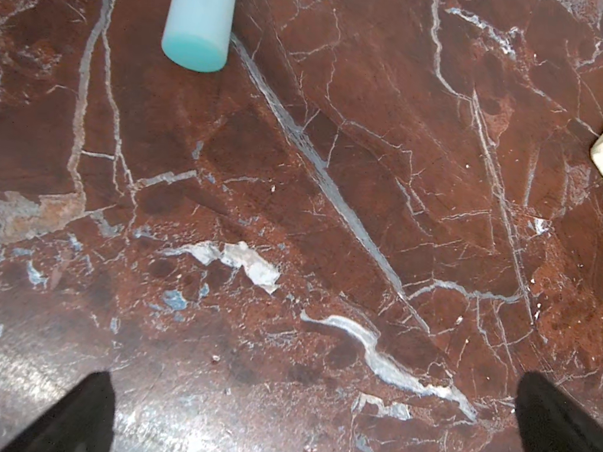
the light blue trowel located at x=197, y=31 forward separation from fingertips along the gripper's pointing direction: 97 mm
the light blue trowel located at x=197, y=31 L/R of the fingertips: left
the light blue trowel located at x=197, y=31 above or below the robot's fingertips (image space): above
